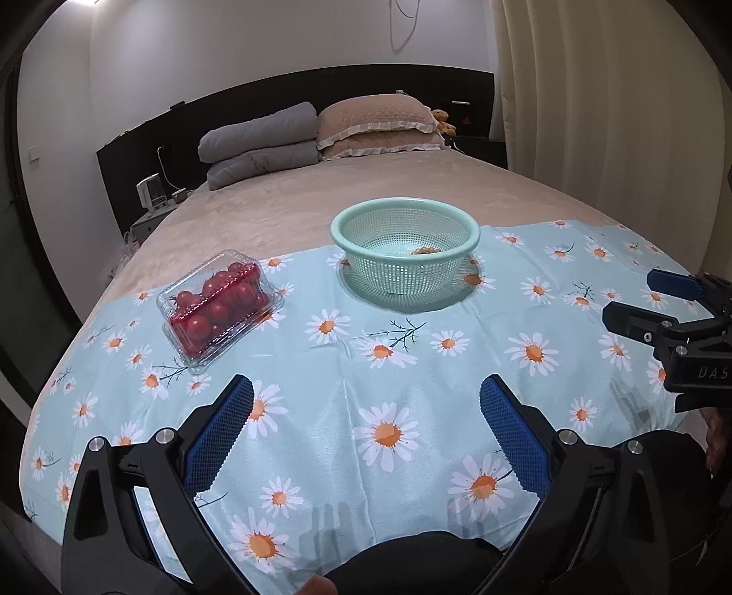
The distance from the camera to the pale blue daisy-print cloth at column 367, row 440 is 220 mm.
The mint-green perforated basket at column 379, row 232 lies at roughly 481 mm from the camera.
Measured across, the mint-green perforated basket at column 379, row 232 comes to 169 mm.
